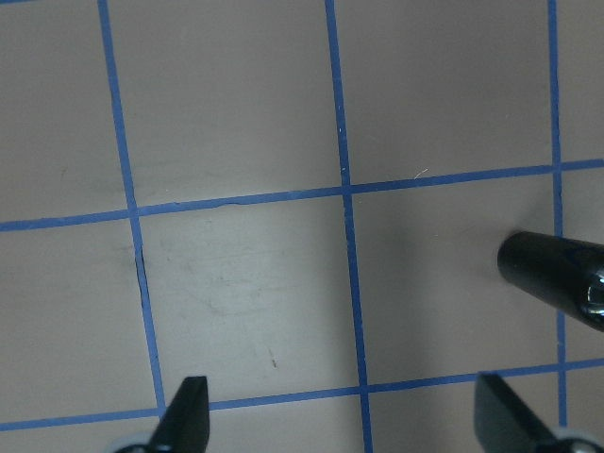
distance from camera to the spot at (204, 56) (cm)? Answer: 47.1 cm
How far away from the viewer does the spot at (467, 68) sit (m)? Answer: 0.480 m
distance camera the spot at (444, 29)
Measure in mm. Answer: 474 mm
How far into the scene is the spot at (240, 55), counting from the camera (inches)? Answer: 18.6 in
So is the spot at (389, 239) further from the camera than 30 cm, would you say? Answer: yes
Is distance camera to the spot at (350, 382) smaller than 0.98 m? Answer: yes
